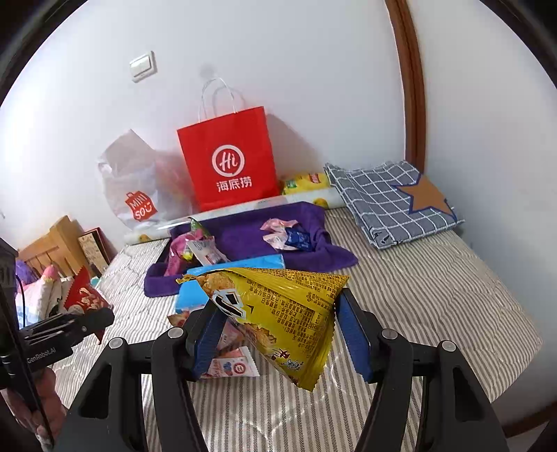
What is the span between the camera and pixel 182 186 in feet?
1.864

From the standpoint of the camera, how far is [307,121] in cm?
55.3

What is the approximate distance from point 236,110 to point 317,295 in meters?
0.582

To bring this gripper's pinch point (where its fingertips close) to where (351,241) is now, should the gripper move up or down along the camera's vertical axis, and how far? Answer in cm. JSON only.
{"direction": "up", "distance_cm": 2.7}

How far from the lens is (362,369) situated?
65mm

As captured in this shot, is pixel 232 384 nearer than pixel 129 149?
Yes

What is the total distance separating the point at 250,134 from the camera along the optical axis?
0.463 m

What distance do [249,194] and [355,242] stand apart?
0.990 feet

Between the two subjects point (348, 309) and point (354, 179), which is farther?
point (354, 179)

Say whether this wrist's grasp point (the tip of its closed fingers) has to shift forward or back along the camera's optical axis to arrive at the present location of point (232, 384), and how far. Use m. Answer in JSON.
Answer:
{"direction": "forward", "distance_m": 0.076}

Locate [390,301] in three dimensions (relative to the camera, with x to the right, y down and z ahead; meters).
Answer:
(0.154, 0.094, 0.271)

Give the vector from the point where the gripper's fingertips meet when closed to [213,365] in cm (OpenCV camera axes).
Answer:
(-8.0, 11.0, 7.3)

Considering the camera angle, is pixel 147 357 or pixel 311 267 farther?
pixel 311 267

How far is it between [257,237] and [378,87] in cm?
57.1

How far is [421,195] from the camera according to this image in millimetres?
444

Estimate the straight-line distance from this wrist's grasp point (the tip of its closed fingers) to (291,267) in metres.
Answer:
0.208

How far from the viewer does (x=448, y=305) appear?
0.769ft

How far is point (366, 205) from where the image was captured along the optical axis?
41.8cm

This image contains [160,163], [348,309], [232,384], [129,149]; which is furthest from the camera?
[160,163]

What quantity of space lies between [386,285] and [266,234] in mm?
266

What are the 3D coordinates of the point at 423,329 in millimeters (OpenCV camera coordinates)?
(185, 122, 219)

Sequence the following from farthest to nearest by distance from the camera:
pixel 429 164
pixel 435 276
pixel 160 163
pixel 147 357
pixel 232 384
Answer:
pixel 429 164 → pixel 160 163 → pixel 435 276 → pixel 232 384 → pixel 147 357

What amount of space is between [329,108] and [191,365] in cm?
65.0

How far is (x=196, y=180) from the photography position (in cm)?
52.8

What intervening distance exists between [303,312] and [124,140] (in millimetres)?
583

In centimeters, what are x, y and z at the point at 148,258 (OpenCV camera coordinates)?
(-34.0, 5.6, 46.6)

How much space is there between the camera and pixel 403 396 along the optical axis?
0.136 feet
